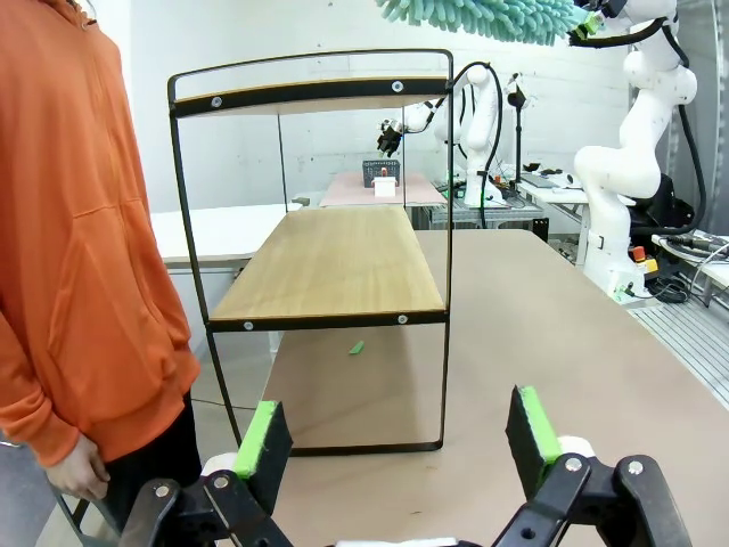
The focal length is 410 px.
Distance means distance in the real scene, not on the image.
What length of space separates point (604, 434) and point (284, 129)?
132.26 inches

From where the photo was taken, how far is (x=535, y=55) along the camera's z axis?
2829 millimetres

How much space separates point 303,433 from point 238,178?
3147 mm

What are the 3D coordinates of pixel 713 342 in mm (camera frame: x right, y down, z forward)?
(812, 114, 738)

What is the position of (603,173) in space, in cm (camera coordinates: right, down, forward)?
(55.3, -29.0, 85.5)

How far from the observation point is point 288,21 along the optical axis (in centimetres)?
272.9

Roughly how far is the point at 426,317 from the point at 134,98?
6.208 feet

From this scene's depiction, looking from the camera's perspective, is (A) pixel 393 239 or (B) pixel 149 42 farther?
(B) pixel 149 42

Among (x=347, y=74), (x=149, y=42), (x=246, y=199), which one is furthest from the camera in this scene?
(x=246, y=199)

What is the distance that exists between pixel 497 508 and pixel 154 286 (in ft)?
1.709

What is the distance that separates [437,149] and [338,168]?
92.2 centimetres

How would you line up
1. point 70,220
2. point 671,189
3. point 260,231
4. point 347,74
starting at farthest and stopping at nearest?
point 347,74 > point 671,189 > point 260,231 > point 70,220

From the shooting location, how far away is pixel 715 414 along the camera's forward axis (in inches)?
14.71

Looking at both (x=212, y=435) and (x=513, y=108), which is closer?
(x=212, y=435)

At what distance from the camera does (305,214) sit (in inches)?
25.23

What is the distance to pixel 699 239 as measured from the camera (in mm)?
1028

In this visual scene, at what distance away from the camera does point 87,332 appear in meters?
0.385

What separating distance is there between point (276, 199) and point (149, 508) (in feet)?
11.616

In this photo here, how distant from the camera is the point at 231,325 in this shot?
13.00 inches

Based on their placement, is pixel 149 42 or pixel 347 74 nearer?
pixel 149 42

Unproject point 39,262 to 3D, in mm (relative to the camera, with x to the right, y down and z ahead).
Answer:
(-349, -33, 330)

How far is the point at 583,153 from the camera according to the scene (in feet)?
2.992

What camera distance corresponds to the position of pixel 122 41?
1321 millimetres
